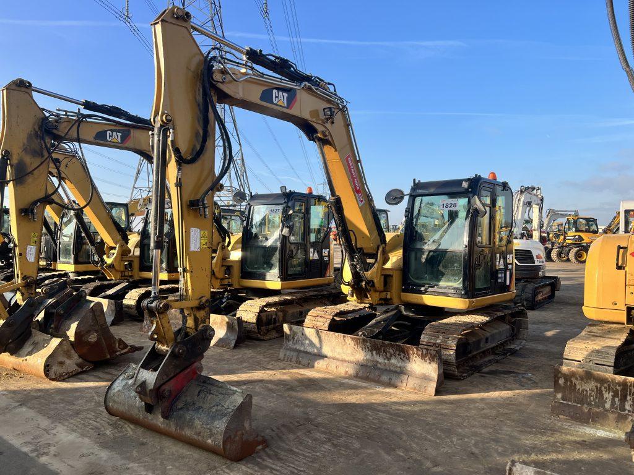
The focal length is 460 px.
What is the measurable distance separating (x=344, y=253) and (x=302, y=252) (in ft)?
7.08

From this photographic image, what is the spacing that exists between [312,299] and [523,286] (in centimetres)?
565

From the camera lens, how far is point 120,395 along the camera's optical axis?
4254 mm

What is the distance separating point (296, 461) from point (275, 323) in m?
4.47

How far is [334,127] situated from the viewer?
662cm

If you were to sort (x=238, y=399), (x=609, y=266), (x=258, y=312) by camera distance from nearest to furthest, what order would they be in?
(x=238, y=399) → (x=609, y=266) → (x=258, y=312)

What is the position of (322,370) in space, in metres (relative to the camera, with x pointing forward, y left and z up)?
(5.97, -0.08, -1.74)

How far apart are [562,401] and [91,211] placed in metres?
9.73

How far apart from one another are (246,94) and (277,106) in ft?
1.79

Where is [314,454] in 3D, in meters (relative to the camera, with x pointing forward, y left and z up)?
(3.71, 0.02, -1.76)

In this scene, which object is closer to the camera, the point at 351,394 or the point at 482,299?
the point at 351,394

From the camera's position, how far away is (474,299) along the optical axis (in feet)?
20.3

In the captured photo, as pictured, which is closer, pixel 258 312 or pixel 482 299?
pixel 482 299

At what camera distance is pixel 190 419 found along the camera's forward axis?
12.4 ft

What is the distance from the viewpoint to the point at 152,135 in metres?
4.68

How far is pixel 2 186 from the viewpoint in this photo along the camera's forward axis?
23.2 feet

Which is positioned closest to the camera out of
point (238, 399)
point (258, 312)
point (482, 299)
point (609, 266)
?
point (238, 399)

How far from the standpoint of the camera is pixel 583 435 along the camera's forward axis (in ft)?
13.3

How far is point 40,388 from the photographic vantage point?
5.40 m

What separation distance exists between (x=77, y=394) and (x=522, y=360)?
580 cm

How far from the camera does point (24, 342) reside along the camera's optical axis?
20.1 feet

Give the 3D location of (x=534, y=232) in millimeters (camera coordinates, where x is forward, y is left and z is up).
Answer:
(16562, -7850, 168)

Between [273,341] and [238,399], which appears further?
[273,341]
